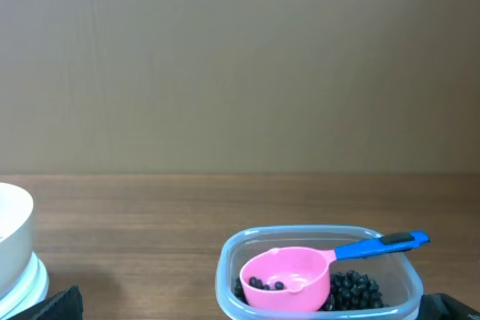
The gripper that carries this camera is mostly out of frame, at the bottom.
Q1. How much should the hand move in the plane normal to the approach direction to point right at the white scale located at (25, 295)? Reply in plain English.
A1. The in-plane displacement from the gripper axis to the white scale located at (25, 295) amounts to 20.6 cm to the left and 15.4 cm down.

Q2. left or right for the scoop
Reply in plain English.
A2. To center on the scoop, the arm must translate right.

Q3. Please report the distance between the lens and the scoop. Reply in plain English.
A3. Measured from the camera, the scoop is 31.1 cm away.

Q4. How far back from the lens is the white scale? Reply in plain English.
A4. Measured from the camera, the white scale is 31.5 cm away.

